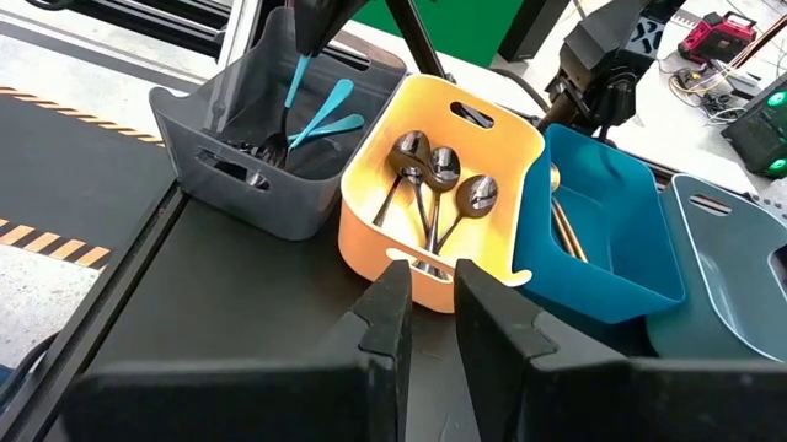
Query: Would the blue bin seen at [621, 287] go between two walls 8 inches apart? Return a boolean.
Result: True
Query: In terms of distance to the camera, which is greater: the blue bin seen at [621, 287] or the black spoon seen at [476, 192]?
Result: The black spoon, by depth.
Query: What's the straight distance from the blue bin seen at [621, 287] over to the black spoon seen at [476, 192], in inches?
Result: My estimate is 5.8 inches.
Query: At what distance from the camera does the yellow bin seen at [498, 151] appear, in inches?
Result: It's roughly 15.9 inches from the lens.
